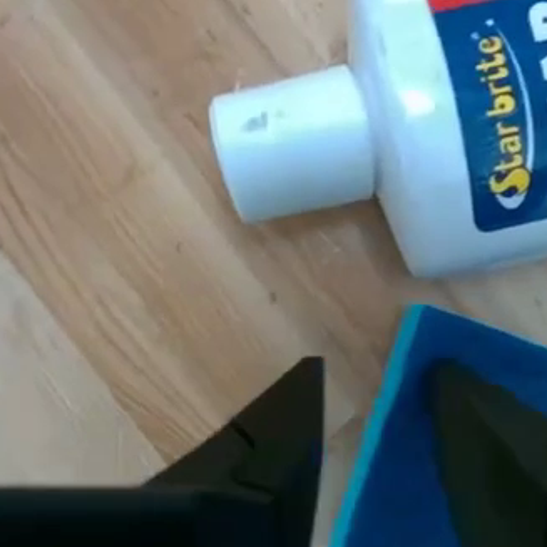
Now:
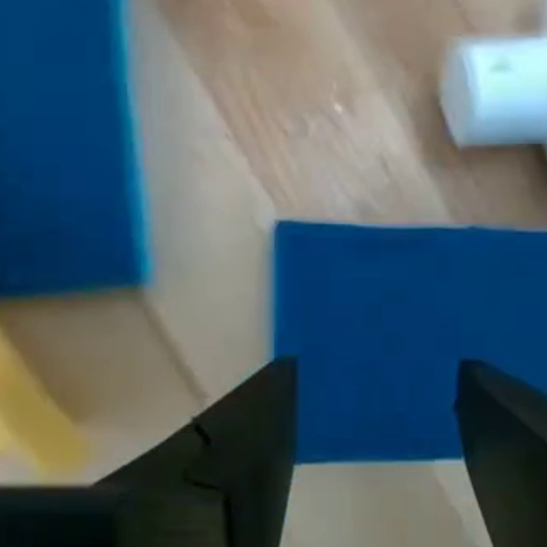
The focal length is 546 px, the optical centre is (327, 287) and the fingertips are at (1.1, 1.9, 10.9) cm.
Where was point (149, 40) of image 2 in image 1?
out of view
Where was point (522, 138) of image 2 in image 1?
[320, 203]
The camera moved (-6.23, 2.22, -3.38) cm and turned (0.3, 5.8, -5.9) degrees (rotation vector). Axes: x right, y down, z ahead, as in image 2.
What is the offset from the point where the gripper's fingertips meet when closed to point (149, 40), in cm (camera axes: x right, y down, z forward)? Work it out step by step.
Same point in image 1: out of view, so can't triangulate
Depth ≈ 14.6 cm
Right of the camera = (x - centre x) * depth / focal length = (149 - 327) * 14.6 / 546 = -4.8 cm
Down from the camera = (y - centre y) * depth / focal length = (40 - 287) * 14.6 / 546 = -6.6 cm
Offset = (right, down, depth) - fingertips = (-4.8, -6.6, 14.6) - (1.1, 1.9, 10.9) = (-5.9, -8.5, 3.7) cm
Would closing now pinch that exact spot? no
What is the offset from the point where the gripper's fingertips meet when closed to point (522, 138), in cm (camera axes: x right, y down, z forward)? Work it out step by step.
Same point in image 1: (320, 203)
Lens distortion: small
With the camera's turn undone = (320, 203) rotated by (-0.3, -5.8, 5.9) degrees = (273, 202)
Disparity in x = 273 - 522 = -249 px
Pixels from centre = 273 - 327 = -54 px
Depth = (focal length * move right - pixels from centre * move ahead) / disparity = (546 * (-6.23) - (-54) * (-3.38)) / (-249) = (-3401.58 - 182.52) / (-249) = -3584.1 / (-249) = 14.4 cm
Right of the camera = (x - centre x) * depth / focal length = (522 - 327) * 14.4 / 546 = 5.1 cm
Down from the camera = (y - centre y) * depth / focal length = (138 - 287) * 14.4 / 546 = -3.9 cm
Offset = (right, down, depth) - fingertips = (5.1, -3.9, 14.4) - (1.1, 1.9, 10.9) = (4.0, -5.8, 3.5) cm
Would closing now pinch that exact spot? no
